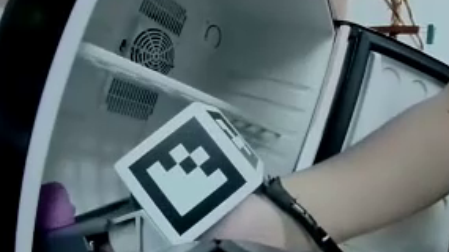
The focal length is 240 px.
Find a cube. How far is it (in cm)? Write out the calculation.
Pixel: (192, 175)
Edge pixels: (158, 130), (225, 215)
Span in pixels = sqrt((225 - 158)**2 + (215 - 130)**2) = 108 px
Actual span ~ 6.4 cm
Depth = focal length * actual span / span in pixels = 240 * 6.4 / 108 = 14.2 cm
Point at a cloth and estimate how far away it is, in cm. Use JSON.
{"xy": [54, 210], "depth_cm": 18.5}
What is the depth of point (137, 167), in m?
0.136
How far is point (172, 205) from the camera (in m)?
0.132
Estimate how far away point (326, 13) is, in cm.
31.8
